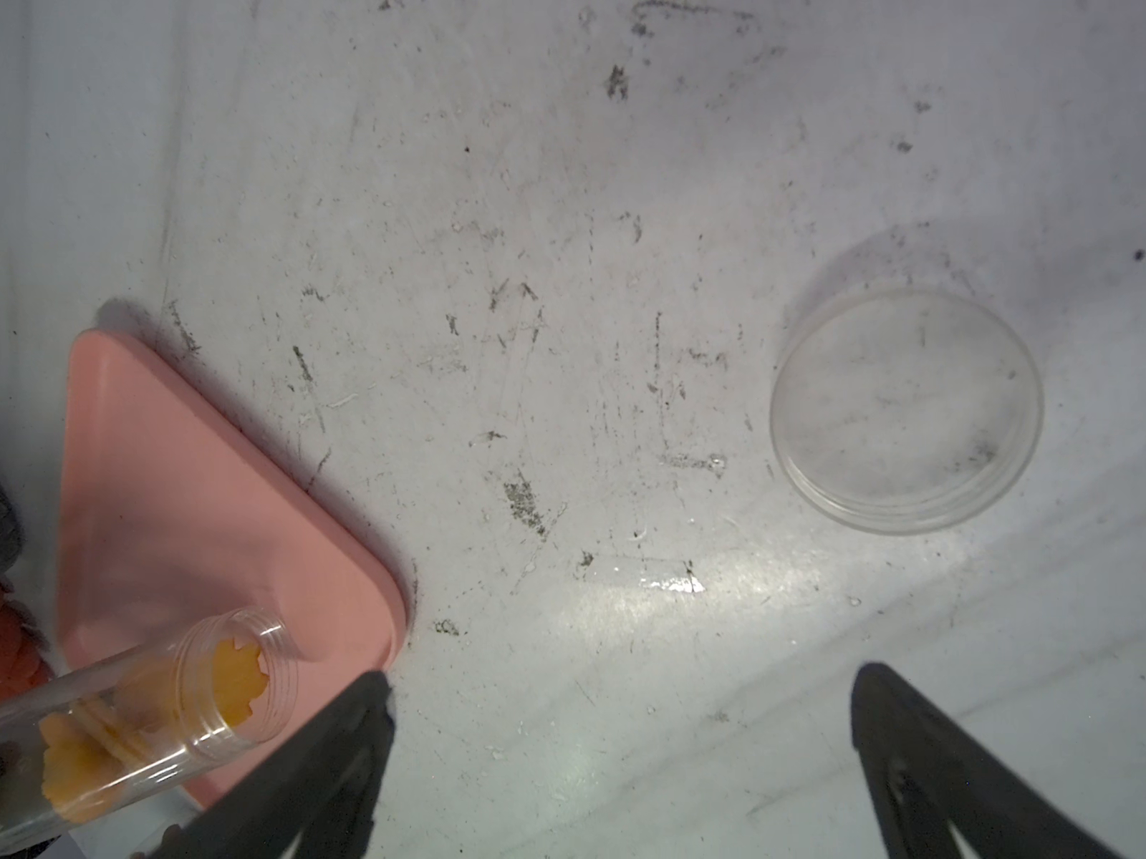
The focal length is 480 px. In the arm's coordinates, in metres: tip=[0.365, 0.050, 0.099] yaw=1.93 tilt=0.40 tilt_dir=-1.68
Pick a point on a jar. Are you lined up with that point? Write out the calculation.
Jar: pixel (127, 726)
Where the gripper would land: (705, 504)
Offset right in the image ≈ -0.247 m
Offset up in the image ≈ -0.118 m
Image right, in the arm's axes = (cos(yaw), sin(yaw)) = (cos(1.93), sin(1.93)) = (-0.352, 0.936)
Image up, in the arm's axes = (-sin(yaw), cos(yaw)) = (-0.936, -0.352)
Move = offset right × image right + offset up × image up = -0.247 × (-0.352, 0.936) + (-0.118) × (-0.936, -0.352) = (0.197, -0.190) m
New position = tip + move = (0.365, 0.050) + (0.197, -0.190) = (0.562, -0.140) m
Length of the move = √(0.197² + (-0.190)²) = 0.274 m
Lined up (within 0.02 m)? 0.274 ≥ 0.02, so no
